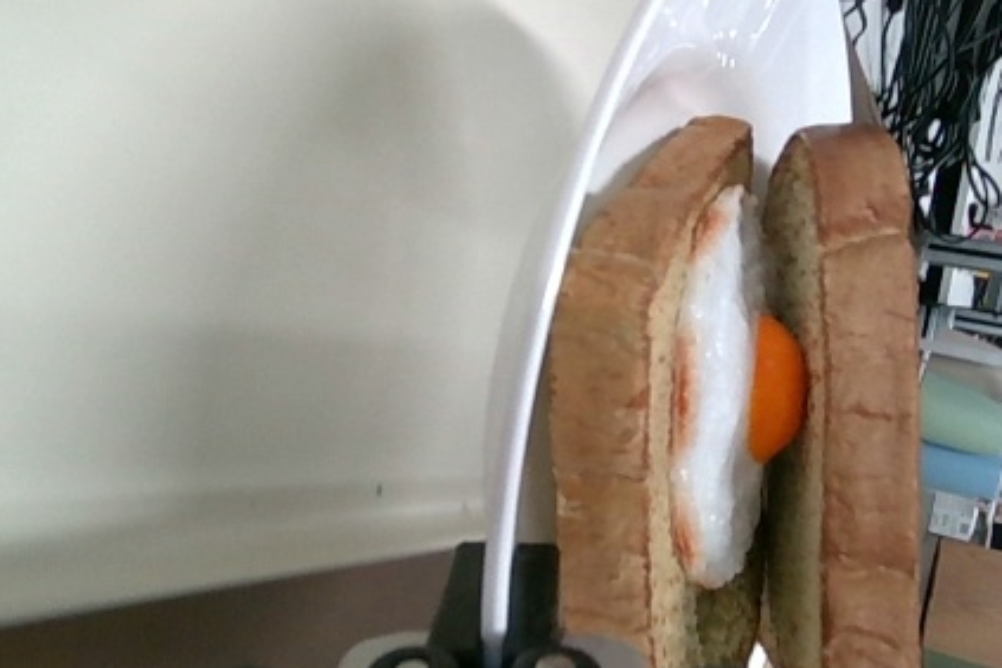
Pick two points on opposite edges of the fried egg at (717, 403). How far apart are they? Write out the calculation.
Physical size: about 8.4 cm
Opposite edges: (715, 588), (720, 193)
Size in pixels = sqrt((720 - 715)^2 + (588 - 193)^2) = 395 px
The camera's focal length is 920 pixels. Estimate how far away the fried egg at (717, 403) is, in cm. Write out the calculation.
Distance from the camera = focal length * physical size / size in pixels = 920 * 8.4 / 395 = 19.6 cm
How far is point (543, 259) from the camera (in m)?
0.142
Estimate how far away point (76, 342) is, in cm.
18.4
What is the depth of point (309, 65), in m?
0.226
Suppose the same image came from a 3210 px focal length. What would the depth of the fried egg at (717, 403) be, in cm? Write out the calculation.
Distance from the camera = focal length * physical size / size in pixels = 3210 * 8.4 / 395 = 68.3 cm
